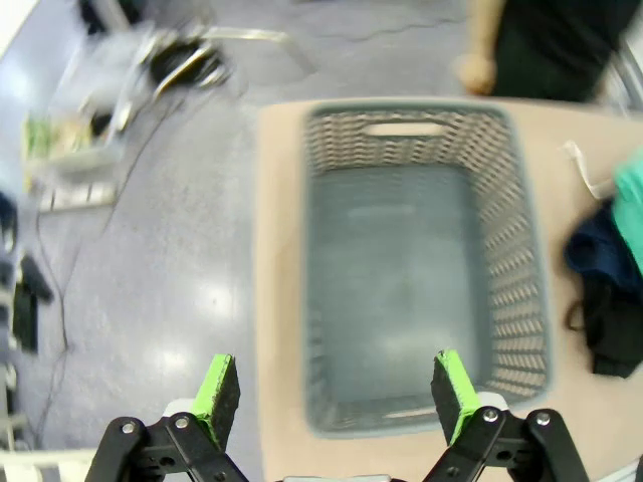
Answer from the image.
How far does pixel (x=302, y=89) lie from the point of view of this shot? approx. 151.4 centimetres
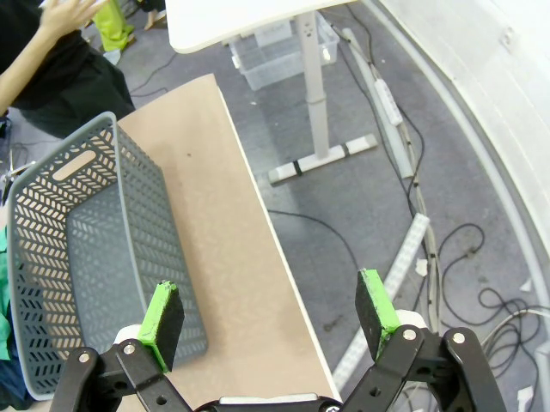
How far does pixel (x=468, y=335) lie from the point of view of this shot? approx. 8.4 centimetres
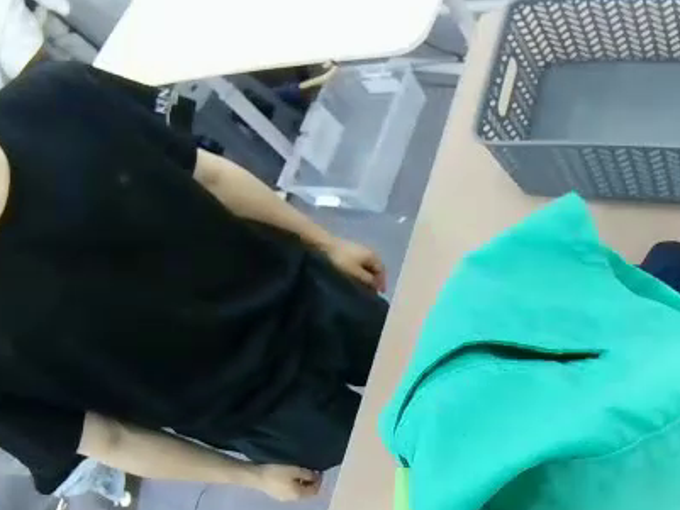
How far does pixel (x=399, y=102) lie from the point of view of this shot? approx. 203.9 centimetres
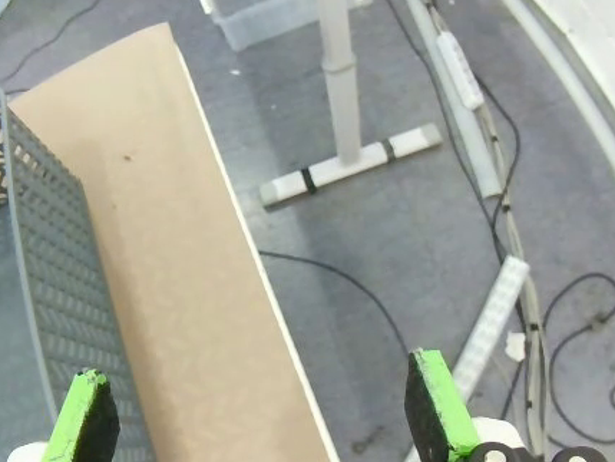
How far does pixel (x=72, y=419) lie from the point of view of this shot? approx. 10.5 centimetres
